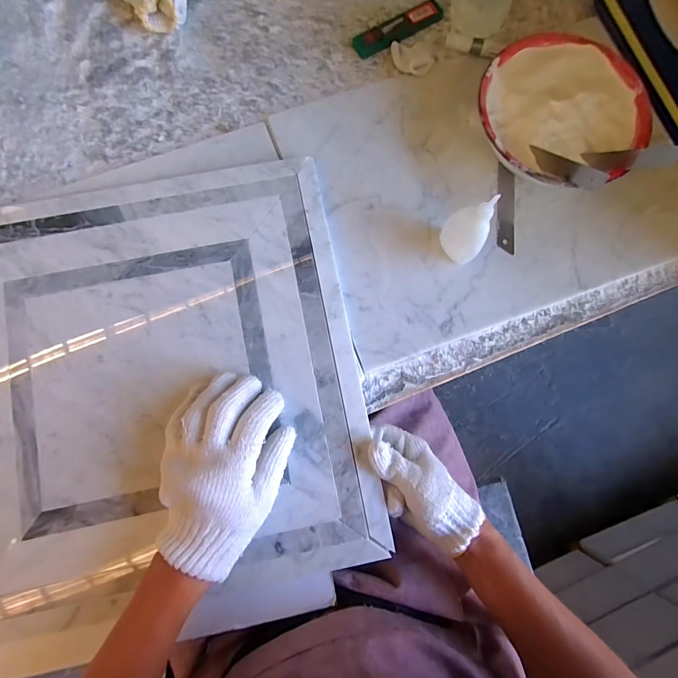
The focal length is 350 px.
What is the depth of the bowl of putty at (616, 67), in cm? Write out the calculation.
Endpoints: (478, 109), (652, 109)
Real span ≈ 18.1 cm
Span in the image = 652 - 478 = 174 px
Depth = focal length × real span / span in the image = 350 × 18.1 / 174 = 36.4 cm
